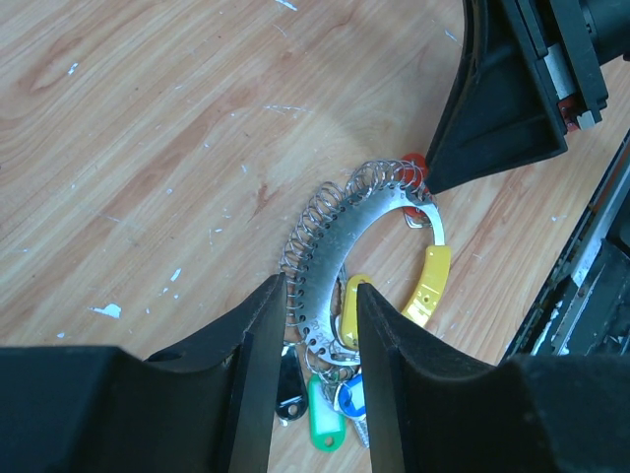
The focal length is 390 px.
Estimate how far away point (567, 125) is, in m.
0.207
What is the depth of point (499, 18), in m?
0.186
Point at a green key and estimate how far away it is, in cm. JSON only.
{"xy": [327, 421], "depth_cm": 23.6}
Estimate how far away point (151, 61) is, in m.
0.261
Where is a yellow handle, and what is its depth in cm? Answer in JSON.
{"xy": [418, 309], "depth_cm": 25.3}
